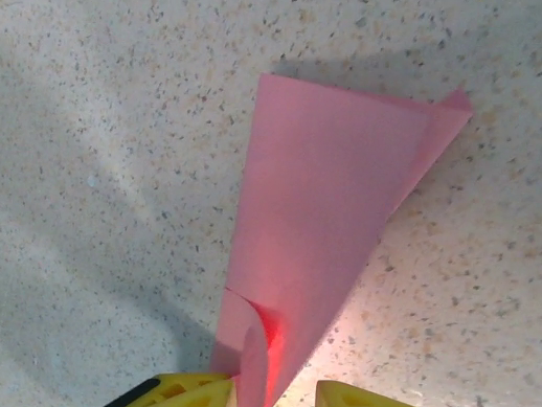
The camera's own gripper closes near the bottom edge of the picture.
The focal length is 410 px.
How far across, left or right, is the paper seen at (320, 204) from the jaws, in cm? 1.9 right
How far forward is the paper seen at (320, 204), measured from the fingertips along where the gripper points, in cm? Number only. 9.2
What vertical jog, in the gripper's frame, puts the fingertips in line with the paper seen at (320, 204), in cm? 1.4 up
